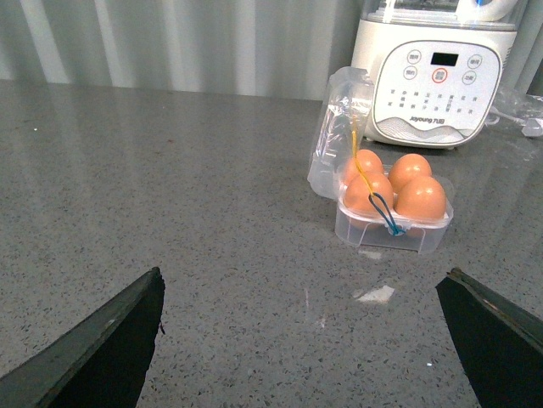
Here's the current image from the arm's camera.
(1) How far must you still advance to be level with the white kitchen appliance in inches? A rough figure will do.
Solution: 15 in
(2) Which way, and how far, should the hand shift sideways to be centered on the white kitchen appliance in inches? A rough figure will do.
Solution: right: 8 in
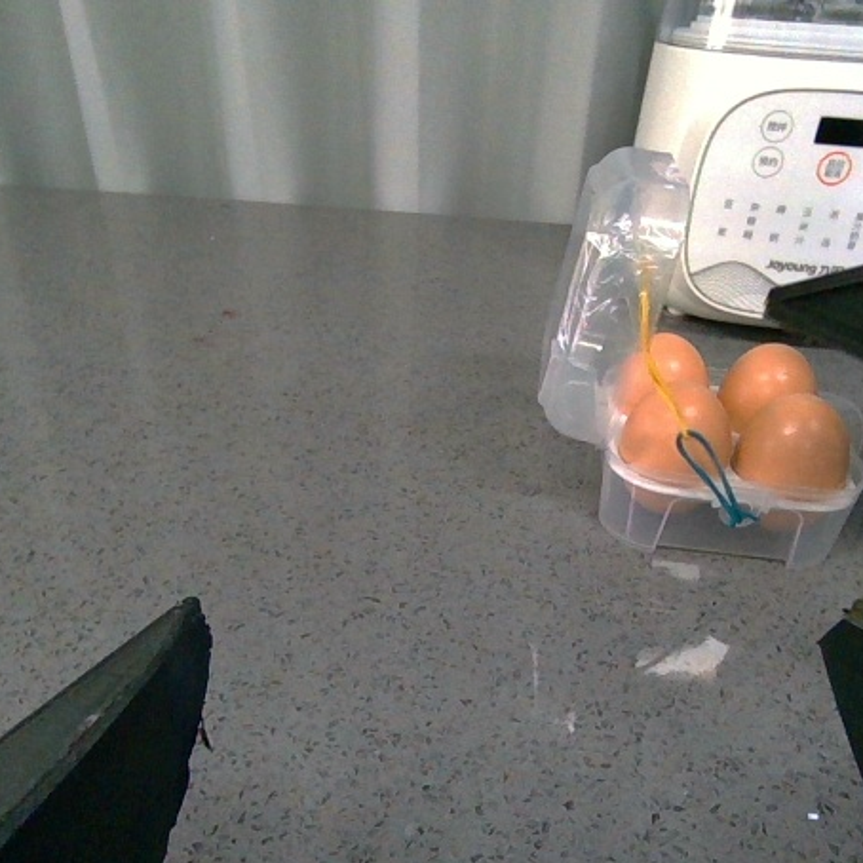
(3) How far must you still advance to be level with the white appliance in inches? A rough figure will do.
Solution: 15 in
(4) Which way, and how far, should the hand shift sideways to be centered on the white appliance in inches? A rough figure will do.
Solution: right: 8 in
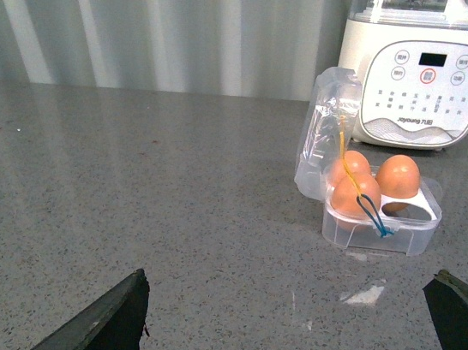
(5) How far must you still advance to be level with the white kitchen appliance in inches? A rough figure will do.
Solution: 15 in
(6) Which way, and how far, should the hand shift sideways to be centered on the white kitchen appliance in inches? A rough figure will do.
Solution: right: 8 in
